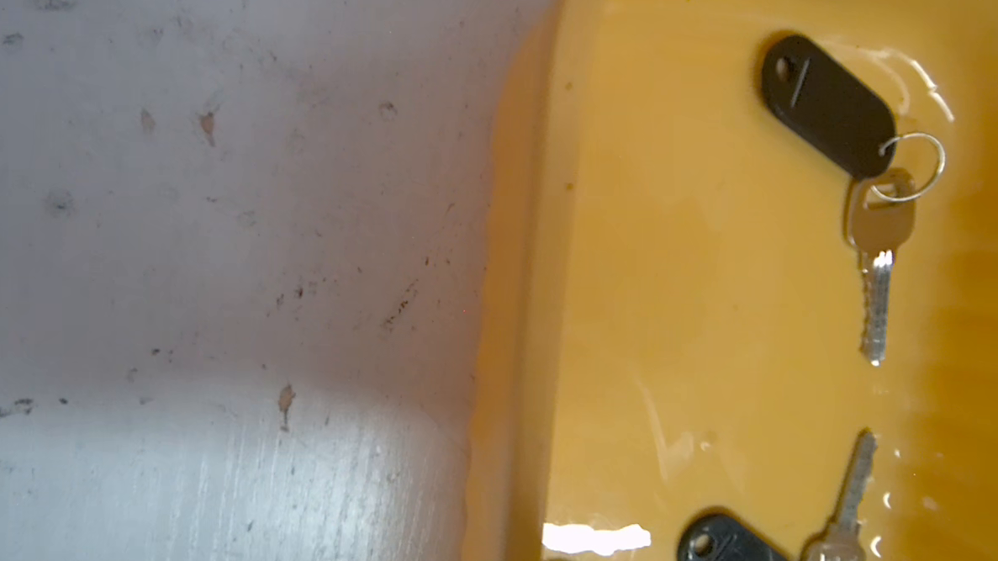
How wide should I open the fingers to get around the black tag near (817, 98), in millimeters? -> 19 millimeters
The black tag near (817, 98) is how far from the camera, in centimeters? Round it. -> 14 centimeters
